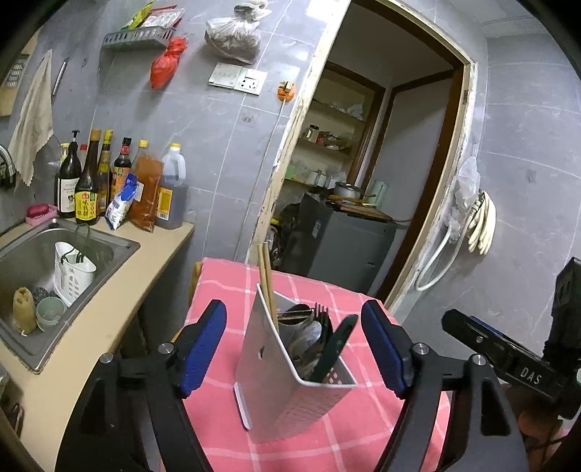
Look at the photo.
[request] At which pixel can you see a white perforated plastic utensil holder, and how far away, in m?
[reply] column 287, row 378, 0.135m
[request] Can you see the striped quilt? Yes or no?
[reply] no
